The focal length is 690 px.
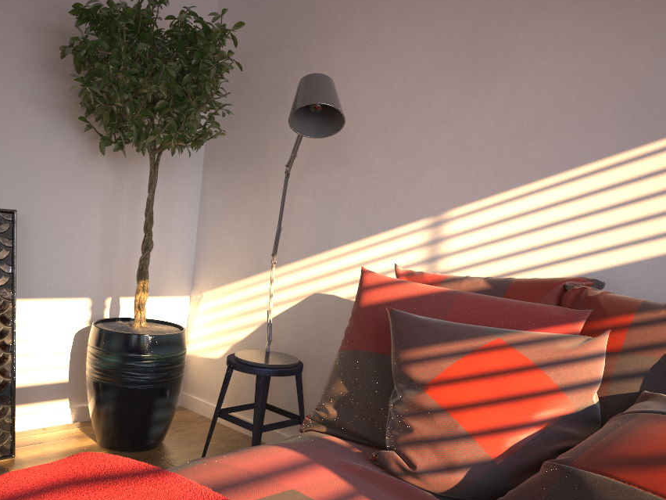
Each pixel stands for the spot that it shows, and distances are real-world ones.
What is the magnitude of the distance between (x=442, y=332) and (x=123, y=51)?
68.5 inches

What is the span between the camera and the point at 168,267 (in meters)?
3.64

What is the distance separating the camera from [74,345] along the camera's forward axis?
327 cm

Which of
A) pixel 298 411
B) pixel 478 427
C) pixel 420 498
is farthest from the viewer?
pixel 298 411

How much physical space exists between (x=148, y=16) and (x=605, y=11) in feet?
5.72

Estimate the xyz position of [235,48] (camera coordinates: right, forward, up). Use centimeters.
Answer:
(-50, 359, 102)

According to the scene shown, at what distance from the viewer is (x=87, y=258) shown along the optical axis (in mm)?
3279

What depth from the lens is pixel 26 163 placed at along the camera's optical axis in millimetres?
3012

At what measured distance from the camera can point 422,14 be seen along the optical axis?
2854 millimetres

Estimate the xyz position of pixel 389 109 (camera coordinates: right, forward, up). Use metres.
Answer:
(0.24, 2.94, 0.59)

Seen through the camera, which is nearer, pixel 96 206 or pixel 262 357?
pixel 262 357

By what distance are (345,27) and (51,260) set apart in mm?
1687

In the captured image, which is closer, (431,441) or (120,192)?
(431,441)

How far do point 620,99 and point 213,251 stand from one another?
2117mm

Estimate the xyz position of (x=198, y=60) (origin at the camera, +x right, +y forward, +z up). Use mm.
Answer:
(-560, 2925, 787)

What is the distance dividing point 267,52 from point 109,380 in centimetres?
173

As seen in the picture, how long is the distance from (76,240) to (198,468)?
1.97 m

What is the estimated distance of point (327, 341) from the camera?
3117 millimetres

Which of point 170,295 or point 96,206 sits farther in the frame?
point 170,295

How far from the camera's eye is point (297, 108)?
2321 millimetres

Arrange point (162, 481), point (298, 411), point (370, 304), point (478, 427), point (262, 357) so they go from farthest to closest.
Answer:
point (298, 411)
point (262, 357)
point (370, 304)
point (478, 427)
point (162, 481)

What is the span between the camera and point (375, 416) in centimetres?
195

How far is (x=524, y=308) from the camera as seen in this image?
2.05m
